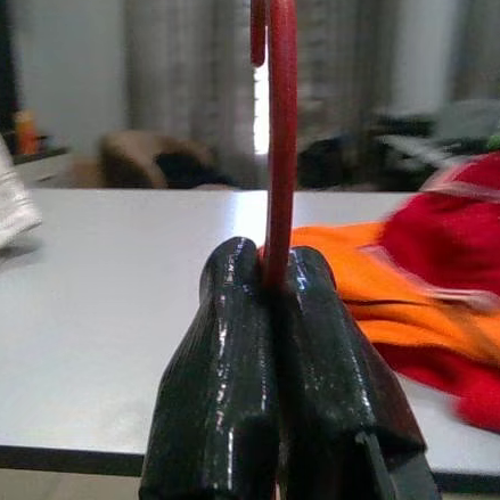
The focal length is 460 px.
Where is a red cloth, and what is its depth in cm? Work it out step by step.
Position in the image: (493, 403)
Endpoints: (474, 425), (492, 369)
Size in the image = sqrt((492 - 474)^2 + (425 - 369)^2) = 59 px
True size: about 3.2 cm
Distance from the camera = focal length * true size / size in the image = 460 * 3.2 / 59 = 24.9 cm
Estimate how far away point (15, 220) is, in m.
0.539
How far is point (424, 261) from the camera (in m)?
0.346
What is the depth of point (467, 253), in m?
0.314
